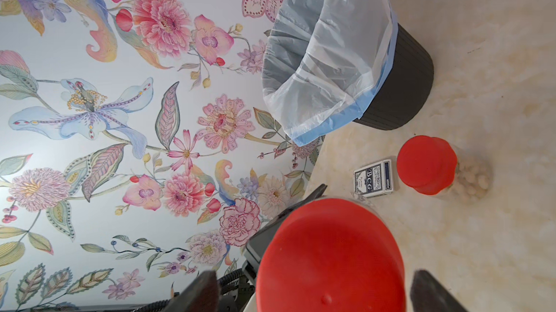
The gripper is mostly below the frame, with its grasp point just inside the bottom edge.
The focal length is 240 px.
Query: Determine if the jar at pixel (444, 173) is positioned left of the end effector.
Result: no
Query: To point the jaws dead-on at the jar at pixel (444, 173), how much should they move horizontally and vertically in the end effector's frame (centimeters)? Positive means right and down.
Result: [15.4, 6.6]
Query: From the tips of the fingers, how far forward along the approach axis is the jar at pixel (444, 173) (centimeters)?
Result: 18.8
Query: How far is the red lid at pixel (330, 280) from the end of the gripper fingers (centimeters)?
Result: 0.7
